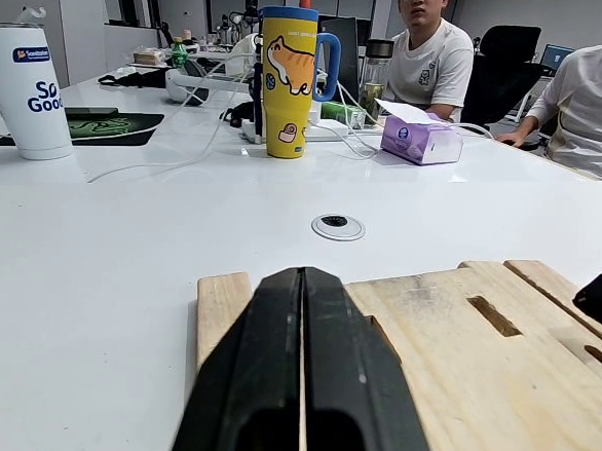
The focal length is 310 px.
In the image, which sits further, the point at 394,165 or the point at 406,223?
the point at 394,165

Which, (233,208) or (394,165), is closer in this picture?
(233,208)

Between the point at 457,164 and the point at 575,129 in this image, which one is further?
the point at 575,129

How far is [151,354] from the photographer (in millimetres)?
181

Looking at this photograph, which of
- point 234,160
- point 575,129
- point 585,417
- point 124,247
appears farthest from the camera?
point 575,129

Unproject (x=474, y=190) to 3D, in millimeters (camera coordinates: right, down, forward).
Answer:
(259, -51, 477)

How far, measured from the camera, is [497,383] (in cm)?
15.3

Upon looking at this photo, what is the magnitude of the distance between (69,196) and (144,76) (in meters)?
1.03

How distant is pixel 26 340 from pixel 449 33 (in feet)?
5.41

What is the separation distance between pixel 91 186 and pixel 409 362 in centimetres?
41.2

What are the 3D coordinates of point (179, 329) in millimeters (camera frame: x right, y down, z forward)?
(-81, 69, 200)

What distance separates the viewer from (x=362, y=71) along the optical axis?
81.3cm

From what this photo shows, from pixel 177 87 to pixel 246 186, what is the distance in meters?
0.64

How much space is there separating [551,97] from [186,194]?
59.46 inches

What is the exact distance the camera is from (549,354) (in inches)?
6.76

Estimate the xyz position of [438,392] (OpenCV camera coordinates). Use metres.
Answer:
(0.067, 0.082, 0.147)

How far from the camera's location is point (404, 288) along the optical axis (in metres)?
0.22

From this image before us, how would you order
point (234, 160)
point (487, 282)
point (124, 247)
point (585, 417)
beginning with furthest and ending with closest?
point (234, 160) > point (124, 247) > point (487, 282) > point (585, 417)

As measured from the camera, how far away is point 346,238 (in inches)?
12.52

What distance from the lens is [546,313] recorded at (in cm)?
20.5

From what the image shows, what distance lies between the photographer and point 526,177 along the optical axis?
55.1cm

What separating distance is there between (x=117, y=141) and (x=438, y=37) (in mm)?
1359

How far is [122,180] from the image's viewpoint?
41.8 cm
